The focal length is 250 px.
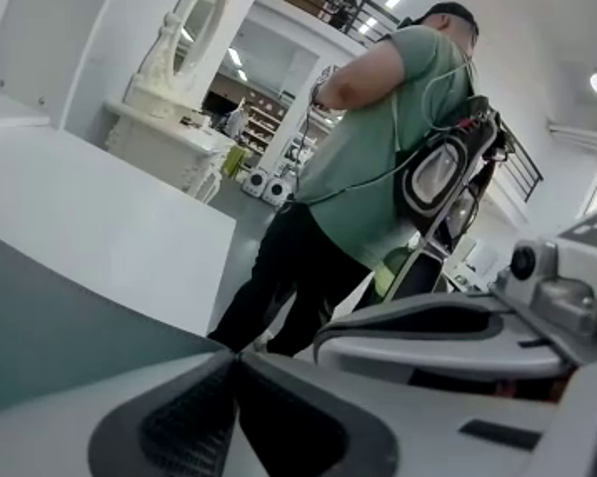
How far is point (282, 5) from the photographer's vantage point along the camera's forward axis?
2.912 metres

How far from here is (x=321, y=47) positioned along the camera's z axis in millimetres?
3278

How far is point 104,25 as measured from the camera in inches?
17.94

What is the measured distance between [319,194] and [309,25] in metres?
3.805

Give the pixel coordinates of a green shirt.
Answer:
[369,169]

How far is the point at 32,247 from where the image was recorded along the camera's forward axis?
0.399 ft

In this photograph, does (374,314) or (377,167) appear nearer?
(374,314)

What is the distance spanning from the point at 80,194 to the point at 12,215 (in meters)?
0.092

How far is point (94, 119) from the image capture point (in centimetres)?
66.5

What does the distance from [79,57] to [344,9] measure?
4.757 m

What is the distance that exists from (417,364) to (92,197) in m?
0.316

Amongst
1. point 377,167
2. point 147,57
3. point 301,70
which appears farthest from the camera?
point 301,70

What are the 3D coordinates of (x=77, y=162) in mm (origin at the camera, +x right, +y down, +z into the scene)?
(-298, -107, 252)

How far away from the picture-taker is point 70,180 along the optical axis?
21.4 cm

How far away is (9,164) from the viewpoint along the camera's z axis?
6.05 inches

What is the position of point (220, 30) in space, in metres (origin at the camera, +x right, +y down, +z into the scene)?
(-0.423, -1.340, 1.275)

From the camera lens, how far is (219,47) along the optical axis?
1.462 meters

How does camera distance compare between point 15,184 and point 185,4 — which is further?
point 185,4
